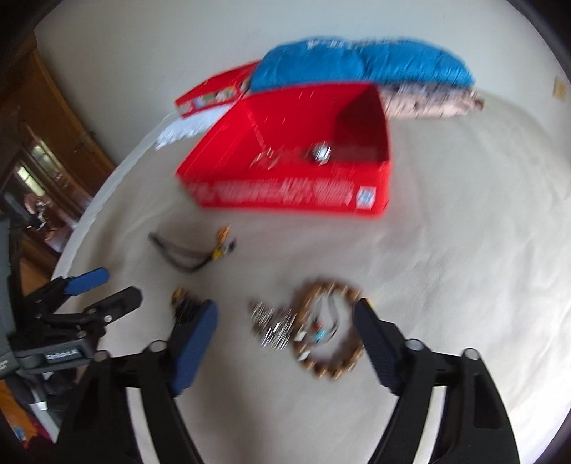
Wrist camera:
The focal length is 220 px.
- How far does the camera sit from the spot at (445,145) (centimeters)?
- Depth: 23.9 cm.
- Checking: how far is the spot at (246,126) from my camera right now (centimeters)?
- I'd estimate 37.2 cm.
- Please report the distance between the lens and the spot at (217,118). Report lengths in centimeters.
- 44.4 cm, roughly.
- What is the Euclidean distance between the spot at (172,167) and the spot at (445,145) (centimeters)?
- About 50.8 cm, straight-line.
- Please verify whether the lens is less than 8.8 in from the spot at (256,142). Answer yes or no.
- no
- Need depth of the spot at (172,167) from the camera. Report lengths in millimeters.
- About 403 mm from the camera.
